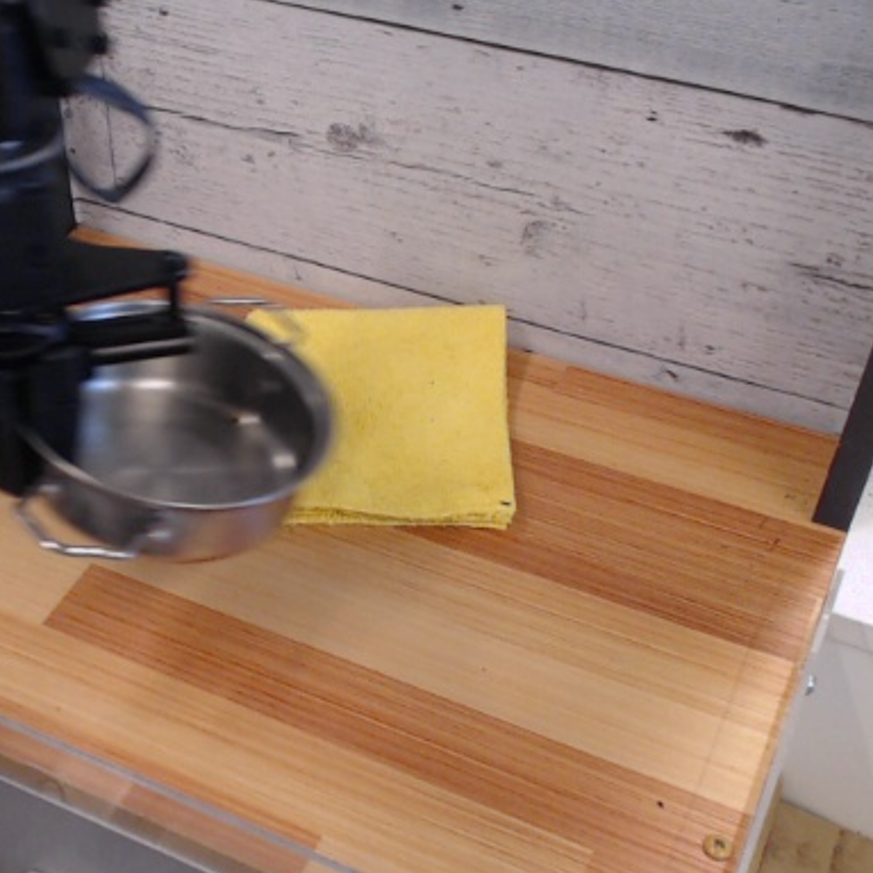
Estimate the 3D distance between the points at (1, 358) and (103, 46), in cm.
8.9
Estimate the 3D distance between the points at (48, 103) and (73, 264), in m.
0.050
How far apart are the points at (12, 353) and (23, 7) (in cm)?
9.8
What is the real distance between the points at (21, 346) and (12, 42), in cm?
9.1
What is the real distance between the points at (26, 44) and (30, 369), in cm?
9.5
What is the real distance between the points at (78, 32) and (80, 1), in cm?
0.7
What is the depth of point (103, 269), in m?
0.383
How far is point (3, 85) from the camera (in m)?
0.328
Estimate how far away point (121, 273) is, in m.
0.381
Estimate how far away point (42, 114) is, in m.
0.345
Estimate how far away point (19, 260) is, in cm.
36.2
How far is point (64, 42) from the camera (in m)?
0.332
